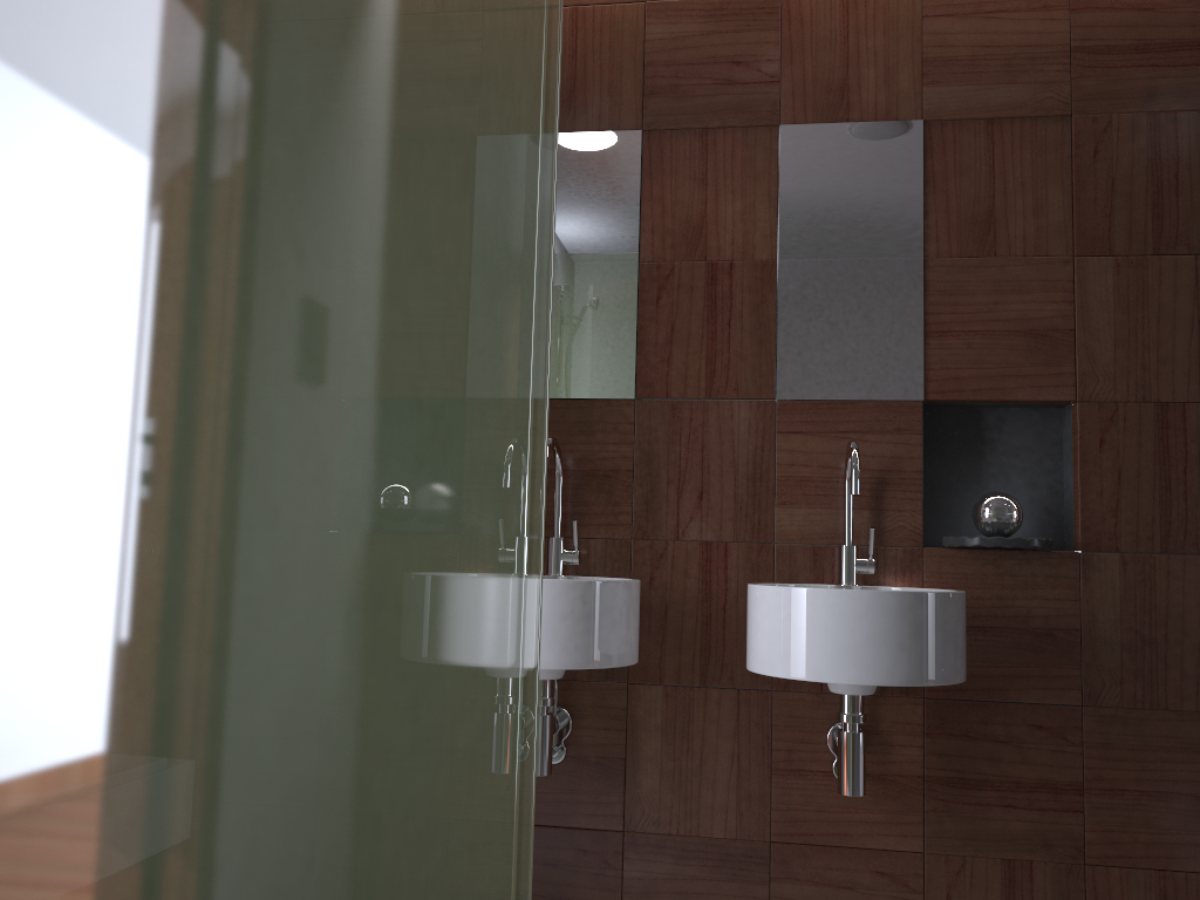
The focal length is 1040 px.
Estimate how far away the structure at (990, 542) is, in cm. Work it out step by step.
Opposite edges: (942, 541), (1052, 544)
Physical size ~ 23.6 cm
Size in pixels = sqrt((1052 - 942)**2 + (544 - 541)**2) = 110 px
Depth = focal length * physical size / size in pixels = 1040 * 23.6 / 110 = 223.1 cm
